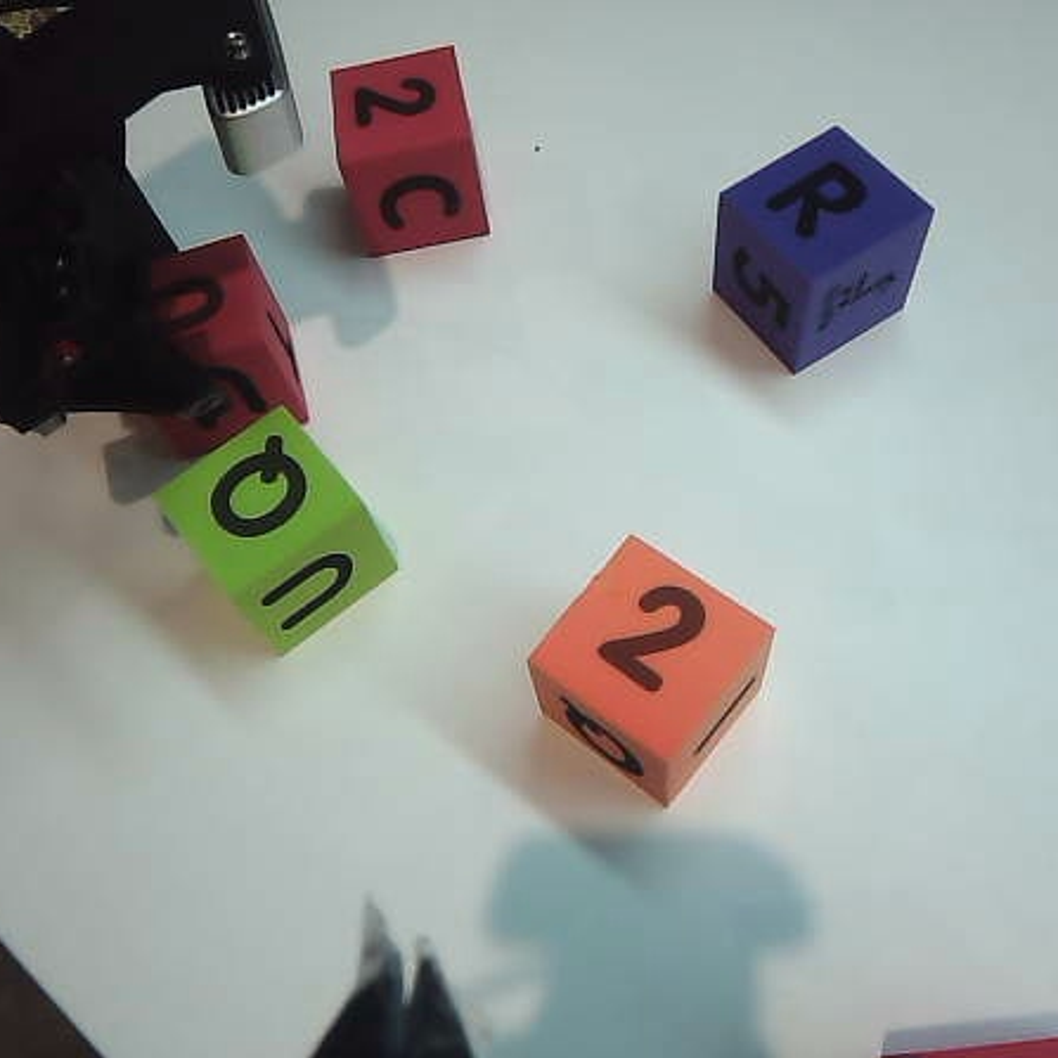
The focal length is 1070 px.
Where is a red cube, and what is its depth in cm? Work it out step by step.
Position in the image: (405, 147)
Edges: (338, 165), (471, 139)
Apparent span = sqrt((471 - 338)^2 + (165 - 139)^2) = 136 px
True span: about 5.0 cm
Distance = focal length * true span / apparent span = 1070 * 5.0 / 136 = 39.3 cm
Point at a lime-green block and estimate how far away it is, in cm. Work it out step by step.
Position in the image: (268, 514)
Edges: (219, 448), (340, 609)
Apparent span = sqrt((340 - 219)^2 + (609 - 448)^2) = 201 px
True span: about 6.7 cm
Distance = focal length * true span / apparent span = 1070 * 6.7 / 201 = 35.7 cm
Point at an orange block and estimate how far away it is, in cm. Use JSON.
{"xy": [647, 668], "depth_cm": 30.1}
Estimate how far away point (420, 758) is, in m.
0.350
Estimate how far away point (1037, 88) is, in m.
0.439
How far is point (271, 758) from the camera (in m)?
0.357
